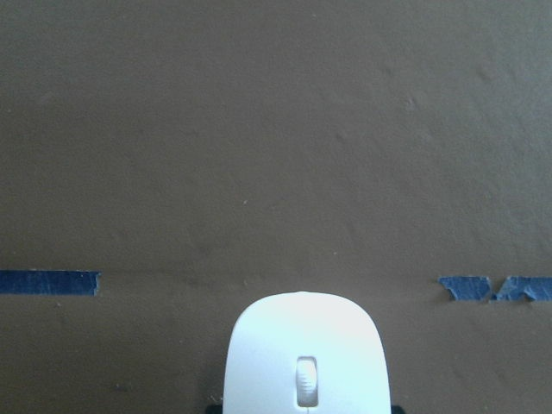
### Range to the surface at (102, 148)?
About 166 mm

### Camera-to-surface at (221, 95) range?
About 168 mm

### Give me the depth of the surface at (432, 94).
About 170 mm

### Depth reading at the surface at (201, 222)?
About 166 mm

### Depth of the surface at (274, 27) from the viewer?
About 169 mm

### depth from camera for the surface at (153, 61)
About 168 mm

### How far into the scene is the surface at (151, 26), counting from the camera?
About 168 mm

